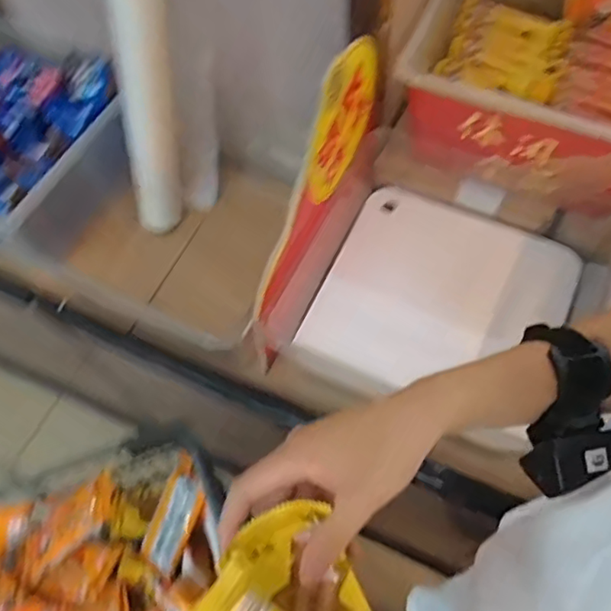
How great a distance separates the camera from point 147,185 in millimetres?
741

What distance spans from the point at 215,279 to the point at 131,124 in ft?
0.821

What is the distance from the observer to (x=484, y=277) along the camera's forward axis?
683mm

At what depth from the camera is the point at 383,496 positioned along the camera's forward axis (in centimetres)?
31.1

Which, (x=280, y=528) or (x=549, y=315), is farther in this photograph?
(x=549, y=315)

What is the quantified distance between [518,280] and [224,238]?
1.329ft

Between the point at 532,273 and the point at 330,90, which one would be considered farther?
the point at 532,273

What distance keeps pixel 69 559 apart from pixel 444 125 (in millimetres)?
684

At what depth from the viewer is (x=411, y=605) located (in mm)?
536

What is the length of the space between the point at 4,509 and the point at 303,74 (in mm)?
624

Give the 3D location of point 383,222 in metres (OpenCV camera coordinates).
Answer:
(0.095, -0.102, 0.704)

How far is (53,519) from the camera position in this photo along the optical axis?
714 mm

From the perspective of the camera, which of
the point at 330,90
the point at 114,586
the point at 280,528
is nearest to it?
the point at 280,528

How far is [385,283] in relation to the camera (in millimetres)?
676

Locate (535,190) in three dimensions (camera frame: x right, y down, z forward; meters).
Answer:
(0.265, -0.132, 0.660)

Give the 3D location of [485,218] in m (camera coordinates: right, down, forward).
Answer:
(0.220, -0.107, 0.701)

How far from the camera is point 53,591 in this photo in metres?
0.674

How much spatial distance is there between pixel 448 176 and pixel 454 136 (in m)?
0.053

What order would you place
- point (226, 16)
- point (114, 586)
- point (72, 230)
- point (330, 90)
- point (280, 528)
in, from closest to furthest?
point (280, 528), point (330, 90), point (226, 16), point (114, 586), point (72, 230)

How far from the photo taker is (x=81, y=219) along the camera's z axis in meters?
0.814

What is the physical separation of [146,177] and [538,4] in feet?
1.857

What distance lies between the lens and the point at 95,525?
0.689m

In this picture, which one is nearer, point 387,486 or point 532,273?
point 387,486
